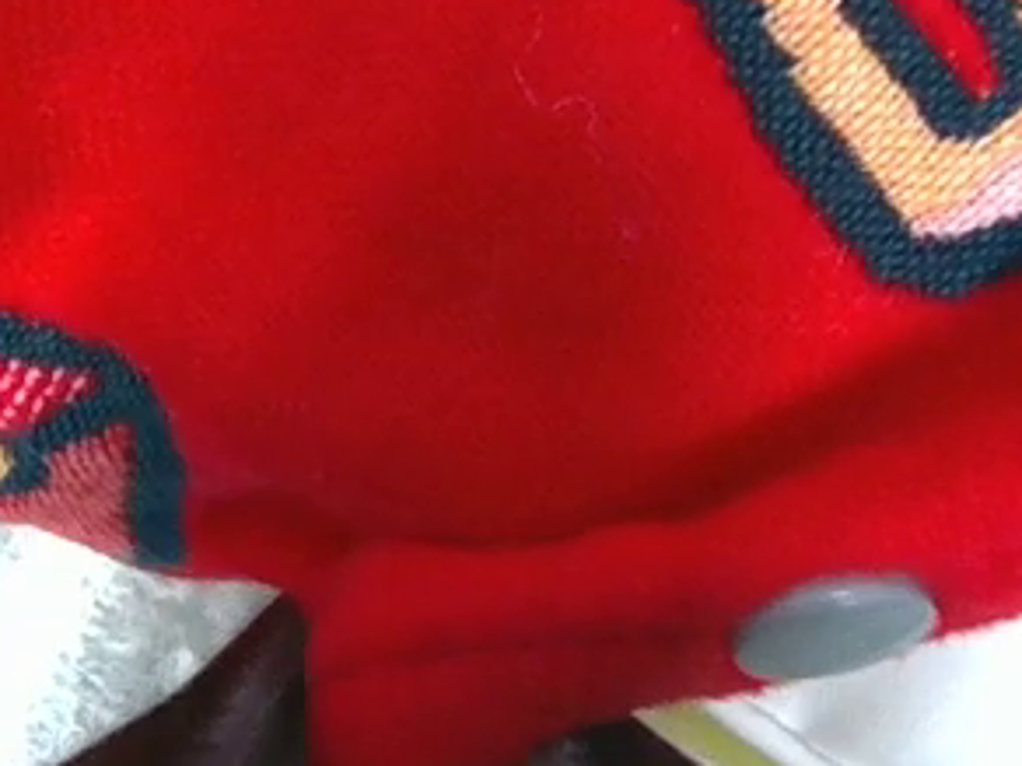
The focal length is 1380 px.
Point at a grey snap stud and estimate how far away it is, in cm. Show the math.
Position in the image: (827, 627)
Edge pixels: (737, 643), (937, 609)
Span in the image = √((937 − 737)² + (643 − 609)²) = 203 px
True span ≈ 1.5 cm
Distance from the camera = focal length × true span ÷ span in the image = 1380 × 1.5 ÷ 203 = 10.2 cm
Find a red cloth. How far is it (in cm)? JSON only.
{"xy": [537, 138], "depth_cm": 10.0}
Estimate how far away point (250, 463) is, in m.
0.109
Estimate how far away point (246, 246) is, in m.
0.102
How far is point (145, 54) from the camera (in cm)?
9.9
